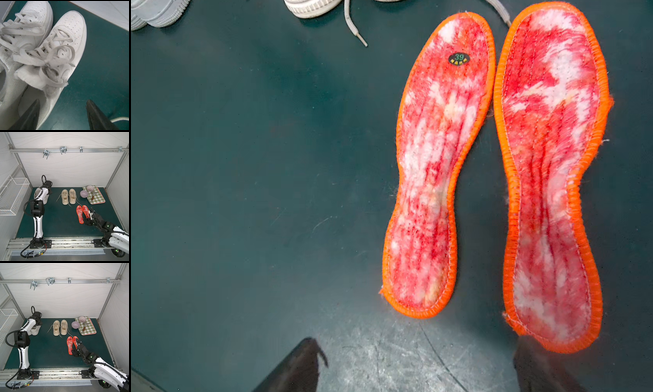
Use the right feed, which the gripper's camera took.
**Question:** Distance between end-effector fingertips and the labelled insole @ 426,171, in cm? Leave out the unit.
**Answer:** 13.3

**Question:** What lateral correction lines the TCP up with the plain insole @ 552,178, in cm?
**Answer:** right by 9.0

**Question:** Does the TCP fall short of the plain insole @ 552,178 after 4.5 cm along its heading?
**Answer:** Yes

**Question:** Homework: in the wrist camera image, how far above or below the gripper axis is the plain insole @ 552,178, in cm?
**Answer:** up by 2.5

